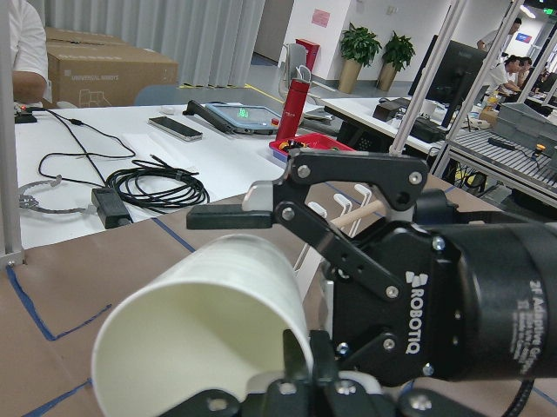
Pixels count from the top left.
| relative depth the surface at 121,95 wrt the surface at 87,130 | 1775mm |
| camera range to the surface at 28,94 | 1307mm |
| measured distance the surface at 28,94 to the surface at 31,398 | 1220mm |
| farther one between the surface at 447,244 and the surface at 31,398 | The surface at 31,398 |
